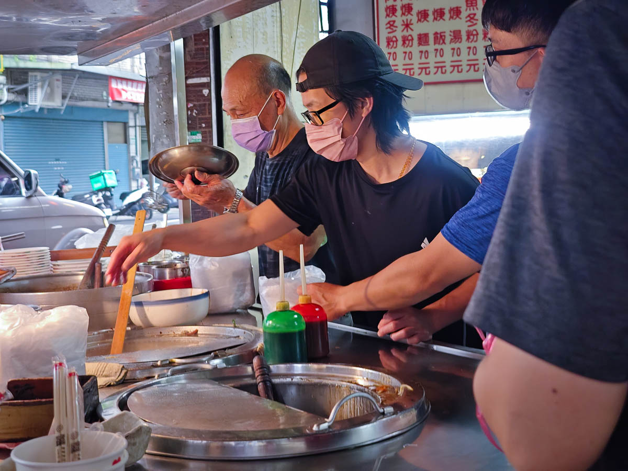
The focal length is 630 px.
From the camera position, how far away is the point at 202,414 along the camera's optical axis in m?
1.37

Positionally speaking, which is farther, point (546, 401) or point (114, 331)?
point (114, 331)

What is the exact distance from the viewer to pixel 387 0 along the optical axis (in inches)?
226

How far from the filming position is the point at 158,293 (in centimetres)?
252

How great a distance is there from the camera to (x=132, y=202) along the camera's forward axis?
50.3ft

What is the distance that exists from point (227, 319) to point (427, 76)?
3956 millimetres

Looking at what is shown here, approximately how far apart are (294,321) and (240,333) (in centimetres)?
47

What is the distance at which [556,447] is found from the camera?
21.2 inches

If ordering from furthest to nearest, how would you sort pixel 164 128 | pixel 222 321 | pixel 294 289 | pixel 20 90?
pixel 20 90 > pixel 164 128 > pixel 222 321 > pixel 294 289

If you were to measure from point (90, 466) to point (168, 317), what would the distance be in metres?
1.40

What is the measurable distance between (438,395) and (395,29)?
15.8 feet

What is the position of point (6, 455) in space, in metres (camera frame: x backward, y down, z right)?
(-1.18, 0.41, -0.57)

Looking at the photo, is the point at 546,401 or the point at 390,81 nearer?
the point at 546,401

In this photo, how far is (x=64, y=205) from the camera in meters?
7.85

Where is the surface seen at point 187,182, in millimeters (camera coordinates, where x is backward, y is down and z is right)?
(-2865, -237, -573)

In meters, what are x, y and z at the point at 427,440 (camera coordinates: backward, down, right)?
(-1.22, 0.39, 0.22)

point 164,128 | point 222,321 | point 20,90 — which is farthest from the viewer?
point 20,90

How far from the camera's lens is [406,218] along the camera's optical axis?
234 cm

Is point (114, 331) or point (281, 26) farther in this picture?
point (281, 26)

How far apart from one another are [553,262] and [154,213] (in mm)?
16773

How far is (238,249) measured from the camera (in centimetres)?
258

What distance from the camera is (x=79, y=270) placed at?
2828 mm

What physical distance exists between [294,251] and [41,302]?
3.76ft
